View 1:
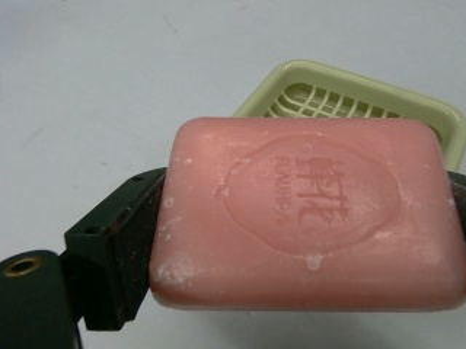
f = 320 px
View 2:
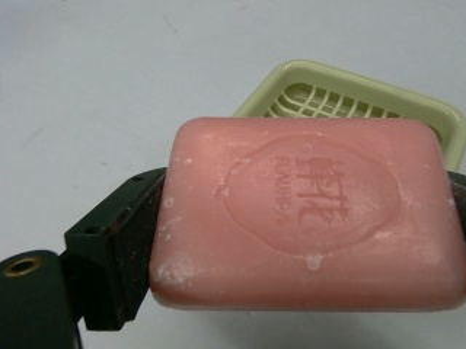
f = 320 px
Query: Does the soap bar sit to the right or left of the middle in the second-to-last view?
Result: Right
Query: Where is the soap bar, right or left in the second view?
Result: Right
